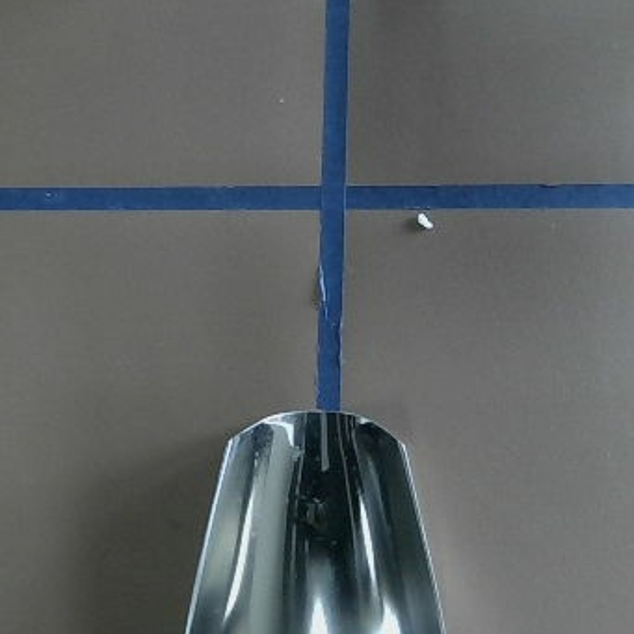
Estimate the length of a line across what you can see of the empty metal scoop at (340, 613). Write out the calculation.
True size ≈ 9.4 cm
Opposite edges: (190, 613), (439, 613)
Size in pixels = 439 - 190 = 249 px
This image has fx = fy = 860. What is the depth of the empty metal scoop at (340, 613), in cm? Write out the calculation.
Depth = focal length * true size / size in pixels = 860 * 9.4 / 249 = 32.5 cm
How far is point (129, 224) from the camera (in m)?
0.368
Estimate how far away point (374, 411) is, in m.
0.354
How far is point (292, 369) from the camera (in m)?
0.358
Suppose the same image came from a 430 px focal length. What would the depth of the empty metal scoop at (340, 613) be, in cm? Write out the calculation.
Depth = focal length * true size / size in pixels = 430 * 9.4 / 249 = 16.2 cm
